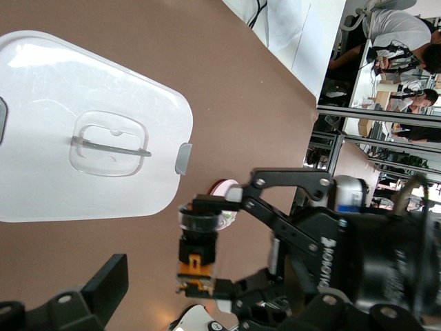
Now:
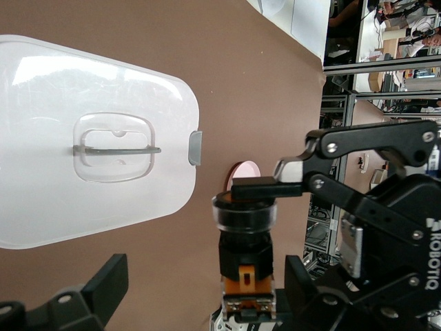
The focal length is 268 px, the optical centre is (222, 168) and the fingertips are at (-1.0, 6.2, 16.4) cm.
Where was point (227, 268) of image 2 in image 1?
[183, 255]
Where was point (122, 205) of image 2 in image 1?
[106, 198]
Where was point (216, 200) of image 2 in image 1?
[182, 208]
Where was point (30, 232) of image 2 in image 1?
[20, 208]
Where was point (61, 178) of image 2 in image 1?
[56, 164]
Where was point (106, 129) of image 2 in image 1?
[105, 127]
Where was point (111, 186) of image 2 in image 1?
[99, 179]
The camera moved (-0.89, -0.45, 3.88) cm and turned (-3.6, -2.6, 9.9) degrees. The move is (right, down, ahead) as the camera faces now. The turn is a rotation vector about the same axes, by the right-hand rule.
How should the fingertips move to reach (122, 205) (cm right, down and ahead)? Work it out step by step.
Match in image 1: (106, 198)
Lens distortion: small
With the camera's turn undone = (106, 198) rotated by (3.6, 2.6, -9.9) degrees = (126, 199)
Disparity in y = 199 − 205 = -6 px, too small to triangulate
Estimated depth ≈ 39.4 cm
Right of the camera = (x − centre x) × depth ÷ focal length = (122 − 222) × 39.4 ÷ 268 = -14.7 cm
Down from the camera = (y − centre y) × depth ÷ focal length = (205 − 168) × 39.4 ÷ 268 = 5.4 cm
From the fingertips = (right, down, depth) − fingertips = (-14.7, 5.4, 39.4) − (-1.0, 6.2, 16.4) = (-13.7, -0.8, 23.0) cm
Between the fingers? no
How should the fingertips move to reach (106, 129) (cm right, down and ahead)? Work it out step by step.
Match in image 1: (105, 127)
Lens distortion: small
With the camera's turn undone = (105, 127) rotated by (3.6, 2.6, -9.9) degrees = (112, 130)
Disparity in x = 112 − 106 = 6 px, too small to triangulate
Estimated depth ≈ 35.9 cm
Right of the camera ≈ -15.7 cm
Down from the camera ≈ -5.2 cm
From the fingertips = (right, down, depth) − fingertips = (-15.7, -5.2, 35.9) − (-1.0, 6.2, 16.4) = (-14.7, -11.4, 19.5) cm
Between the fingers? no
